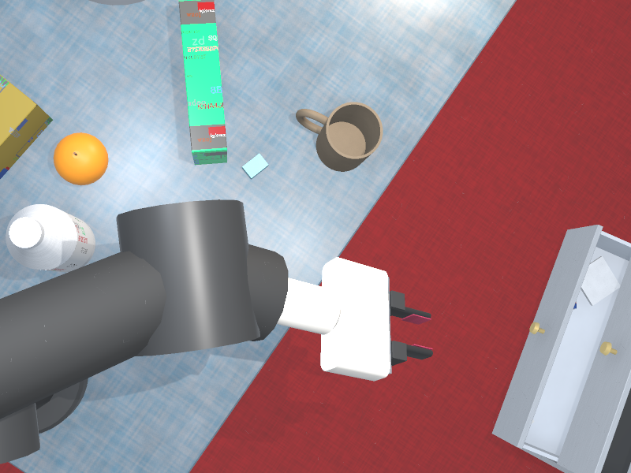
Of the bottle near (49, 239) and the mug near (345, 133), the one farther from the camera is the mug.
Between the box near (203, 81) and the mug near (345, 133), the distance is 7.9 inches.
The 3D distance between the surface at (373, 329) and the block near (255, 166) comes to 13.3 inches.
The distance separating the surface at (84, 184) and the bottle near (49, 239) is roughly 5.8 inches.
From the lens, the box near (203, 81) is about 33.4 inches away.
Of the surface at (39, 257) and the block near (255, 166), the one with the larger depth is the block near (255, 166).
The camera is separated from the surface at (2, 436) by 25.7 inches.
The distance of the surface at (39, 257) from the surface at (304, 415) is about 45.7 inches.
